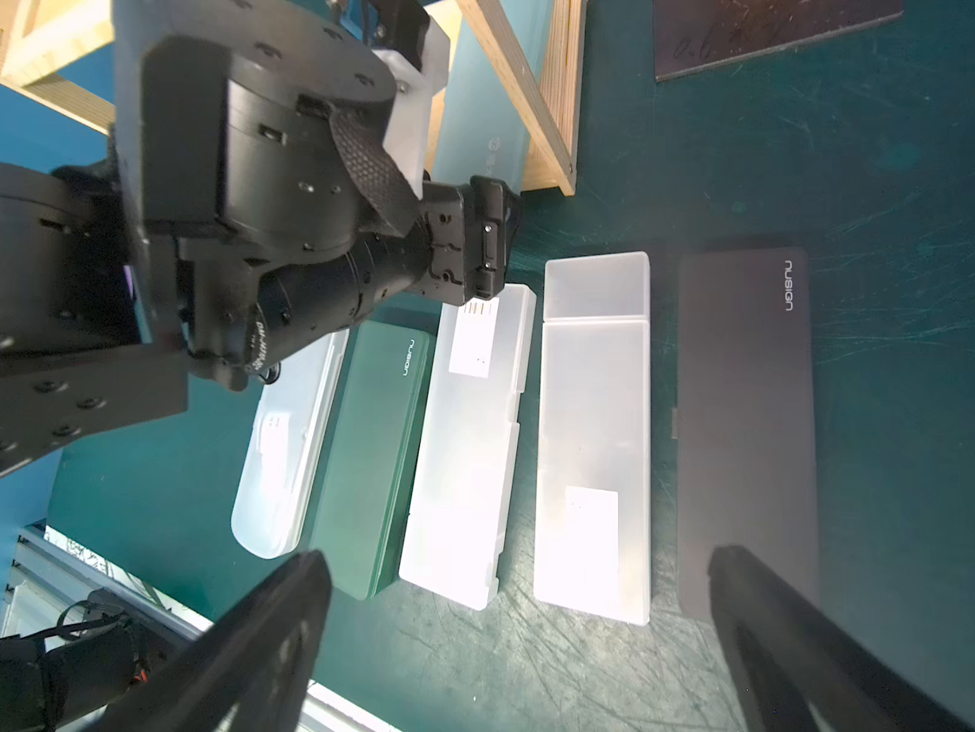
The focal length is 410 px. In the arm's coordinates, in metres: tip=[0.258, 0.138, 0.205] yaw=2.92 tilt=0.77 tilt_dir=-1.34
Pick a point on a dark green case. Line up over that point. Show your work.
Dark green case: at (365, 468)
Spot straight below the gripper: (622, 501)
Gap right in the image ≈ -0.201 m
Gap up in the image ≈ 0.013 m
Image right, in the arm's axes = (cos(yaw), sin(yaw)) = (cos(2.92), sin(2.92)) = (-0.976, 0.220)
Image up, in the arm's axes = (-sin(yaw), cos(yaw)) = (-0.220, -0.976)
Move = gap right × image right + gap up × image up = -0.201 × (-0.976, 0.220) + 0.013 × (-0.220, -0.976) = (0.193, -0.057) m
Goal = tip + move = (0.258, 0.138) + (0.193, -0.057) = (0.451, 0.081) m
Length of the move = √(0.193² + (-0.057)²) = 0.201 m
Lined up to begin with (within 0.02 m)? 0.201 ≥ 0.02, so no
